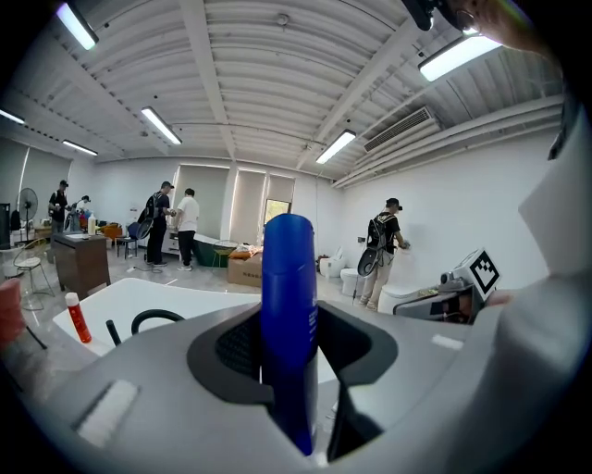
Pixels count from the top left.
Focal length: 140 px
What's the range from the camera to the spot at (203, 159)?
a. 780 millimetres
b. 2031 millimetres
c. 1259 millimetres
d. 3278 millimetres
d. 3278 millimetres
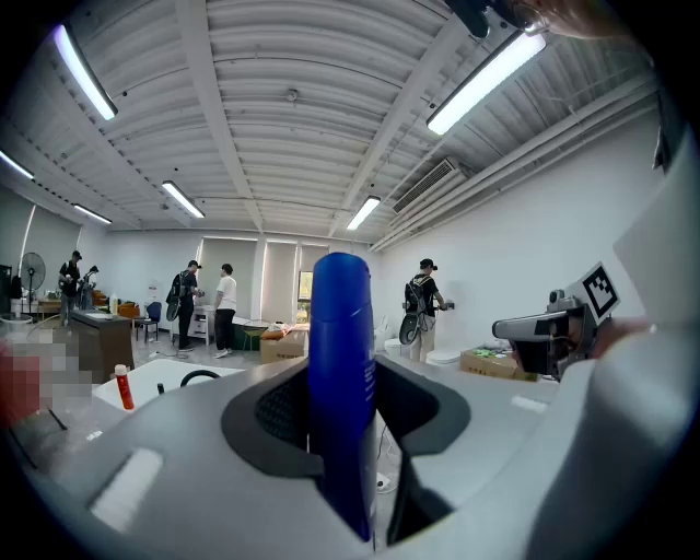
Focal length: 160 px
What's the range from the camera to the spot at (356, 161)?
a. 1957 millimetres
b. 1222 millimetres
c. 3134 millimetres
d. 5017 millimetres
a. 1957 millimetres
